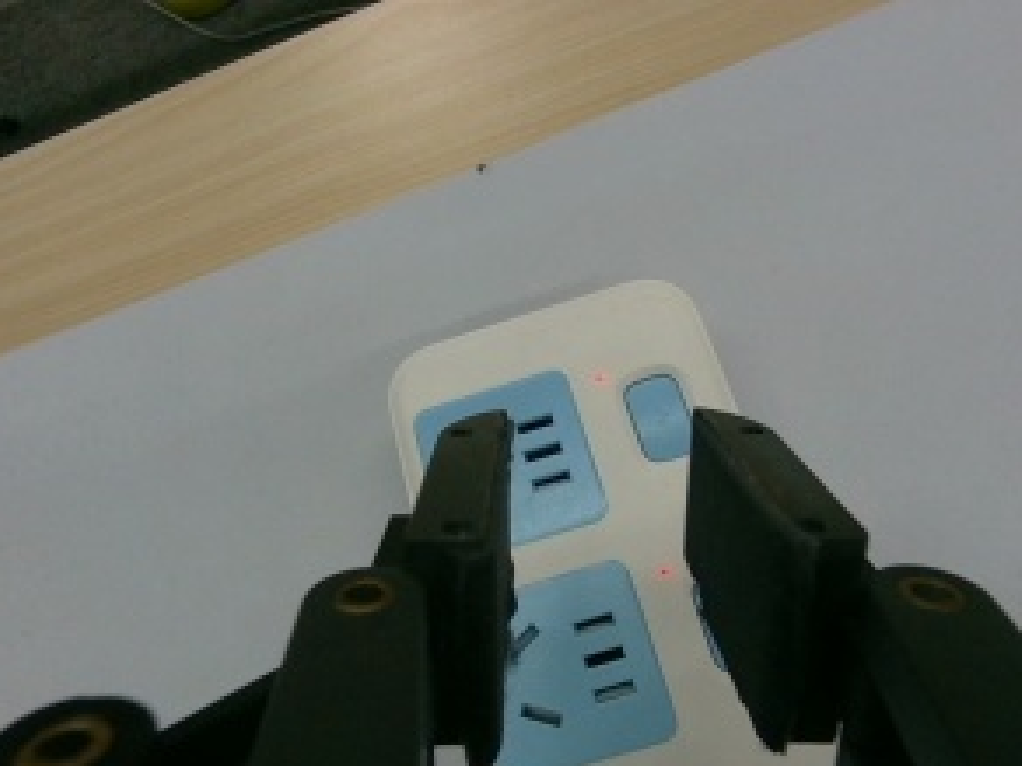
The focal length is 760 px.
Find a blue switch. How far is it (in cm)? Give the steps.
Position in the image: (656, 396)
Opposite edges: (647, 377), (674, 457)
Size in pixels = √((674 − 647)² + (457 − 377)²) = 84 px
Actual size ≈ 1.8 cm
Distance from the camera = focal length × actual size ÷ size in pixels = 760 × 1.8 ÷ 84 = 16.3 cm
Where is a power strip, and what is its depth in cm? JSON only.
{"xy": [635, 760], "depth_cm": 13.8}
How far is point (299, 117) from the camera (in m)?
0.27
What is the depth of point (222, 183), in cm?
26.0
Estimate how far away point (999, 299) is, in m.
0.19
